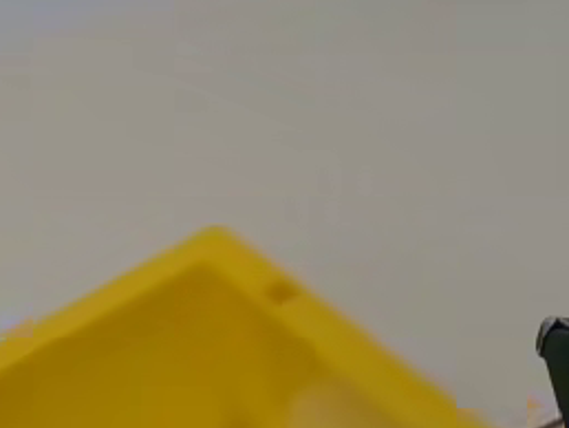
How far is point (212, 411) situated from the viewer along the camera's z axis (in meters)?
0.228

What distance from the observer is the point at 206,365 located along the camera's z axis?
22.1 centimetres

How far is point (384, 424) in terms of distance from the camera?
0.173m

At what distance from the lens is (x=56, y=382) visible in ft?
0.652

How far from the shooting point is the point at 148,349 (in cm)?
21.1

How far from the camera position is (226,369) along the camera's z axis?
0.221 meters

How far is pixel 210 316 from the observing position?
215mm
